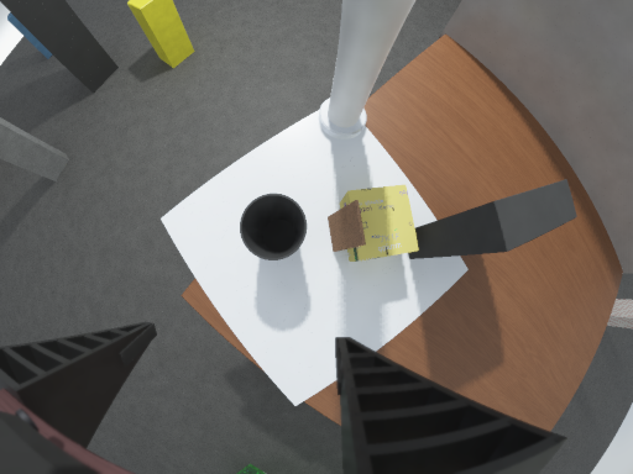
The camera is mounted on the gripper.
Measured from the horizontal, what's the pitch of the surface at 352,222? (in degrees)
75°
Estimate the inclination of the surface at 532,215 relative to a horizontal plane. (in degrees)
0°
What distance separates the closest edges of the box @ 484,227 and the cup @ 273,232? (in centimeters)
17.3 centimetres
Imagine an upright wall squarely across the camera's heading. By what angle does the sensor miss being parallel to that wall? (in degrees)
83°
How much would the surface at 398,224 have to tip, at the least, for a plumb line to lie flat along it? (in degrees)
90°
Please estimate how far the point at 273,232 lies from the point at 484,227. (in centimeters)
31.8 centimetres
